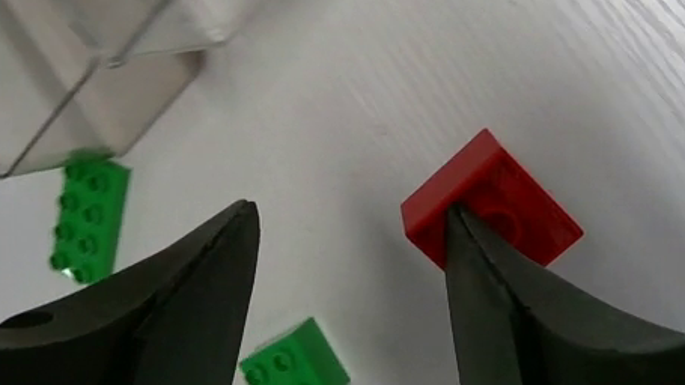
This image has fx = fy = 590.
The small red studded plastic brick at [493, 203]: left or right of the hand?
Right
